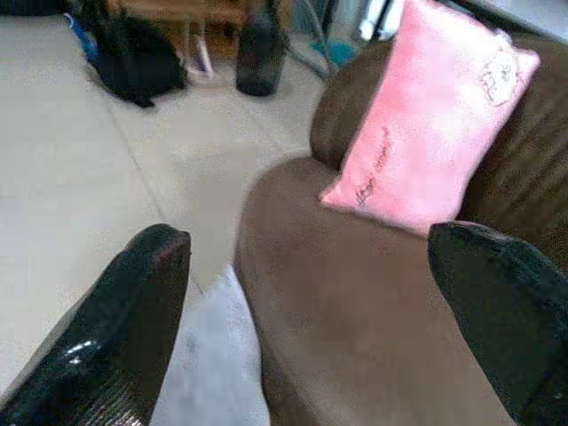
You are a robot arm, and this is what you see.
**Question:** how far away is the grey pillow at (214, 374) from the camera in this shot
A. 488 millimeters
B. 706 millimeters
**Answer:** A.

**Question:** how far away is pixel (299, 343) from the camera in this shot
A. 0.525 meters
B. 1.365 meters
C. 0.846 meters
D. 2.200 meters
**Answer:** A.

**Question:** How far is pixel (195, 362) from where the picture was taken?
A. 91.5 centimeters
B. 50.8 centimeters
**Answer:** B.

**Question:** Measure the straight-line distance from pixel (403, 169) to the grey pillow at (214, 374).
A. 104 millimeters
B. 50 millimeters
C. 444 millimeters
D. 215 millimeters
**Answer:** C.

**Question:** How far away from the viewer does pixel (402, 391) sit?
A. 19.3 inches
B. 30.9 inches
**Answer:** A.

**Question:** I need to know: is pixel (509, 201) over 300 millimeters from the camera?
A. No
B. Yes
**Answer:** B.

